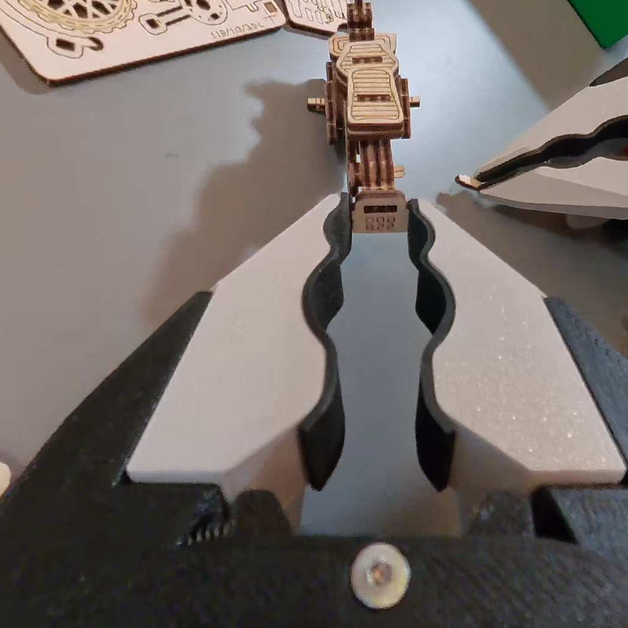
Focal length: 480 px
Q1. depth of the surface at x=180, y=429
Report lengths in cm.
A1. 7.6 cm

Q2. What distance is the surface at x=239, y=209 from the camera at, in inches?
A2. 6.0 in

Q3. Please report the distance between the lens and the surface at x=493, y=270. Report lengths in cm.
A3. 9.6 cm

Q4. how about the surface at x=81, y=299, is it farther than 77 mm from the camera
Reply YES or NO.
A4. YES

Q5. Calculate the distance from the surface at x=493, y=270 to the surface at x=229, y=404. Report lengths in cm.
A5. 5.7 cm

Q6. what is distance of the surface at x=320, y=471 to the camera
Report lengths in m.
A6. 0.080 m

